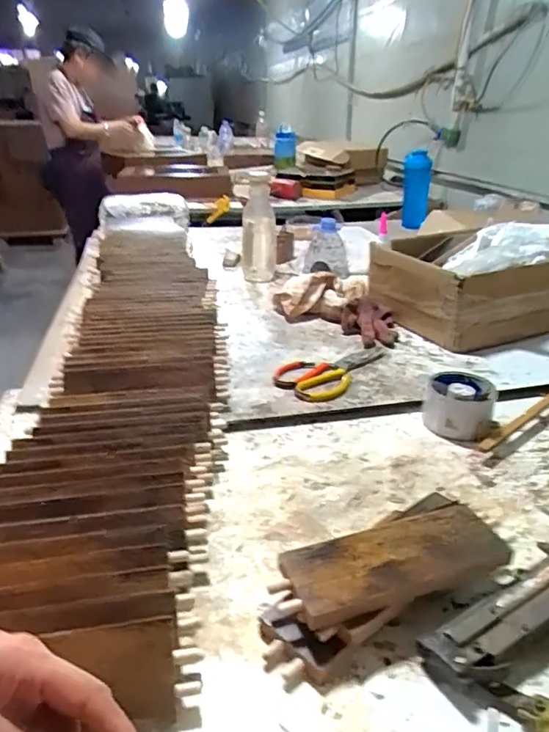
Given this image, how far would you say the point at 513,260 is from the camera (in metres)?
0.87

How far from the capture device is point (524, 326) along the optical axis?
92.7 cm

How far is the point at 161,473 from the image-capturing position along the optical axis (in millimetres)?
520

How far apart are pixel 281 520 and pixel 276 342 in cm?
42.5

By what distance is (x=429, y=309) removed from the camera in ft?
2.99

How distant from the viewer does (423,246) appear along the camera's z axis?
1.12 metres

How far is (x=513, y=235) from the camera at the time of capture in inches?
37.80

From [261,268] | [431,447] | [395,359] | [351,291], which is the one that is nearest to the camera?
[431,447]

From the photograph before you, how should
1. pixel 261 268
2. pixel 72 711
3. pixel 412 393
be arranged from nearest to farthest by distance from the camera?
1. pixel 72 711
2. pixel 412 393
3. pixel 261 268

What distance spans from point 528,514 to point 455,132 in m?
1.96

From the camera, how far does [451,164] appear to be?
7.628 feet

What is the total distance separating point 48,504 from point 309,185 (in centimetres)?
242.1

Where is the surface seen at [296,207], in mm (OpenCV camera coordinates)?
(97, -710, 2475)

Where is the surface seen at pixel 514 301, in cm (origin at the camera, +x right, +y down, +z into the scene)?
(38.6, -10.4, 89.0)

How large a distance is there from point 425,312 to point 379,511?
1.499ft

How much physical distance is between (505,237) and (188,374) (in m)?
0.62

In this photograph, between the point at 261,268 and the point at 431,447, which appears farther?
the point at 261,268

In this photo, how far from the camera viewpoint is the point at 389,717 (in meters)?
0.37

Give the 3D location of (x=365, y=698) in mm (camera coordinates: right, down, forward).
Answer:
(63, 232, 387)

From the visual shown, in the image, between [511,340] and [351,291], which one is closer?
[511,340]

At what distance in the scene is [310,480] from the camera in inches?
24.06

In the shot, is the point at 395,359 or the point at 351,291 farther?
the point at 351,291

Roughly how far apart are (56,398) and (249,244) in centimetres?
74.8
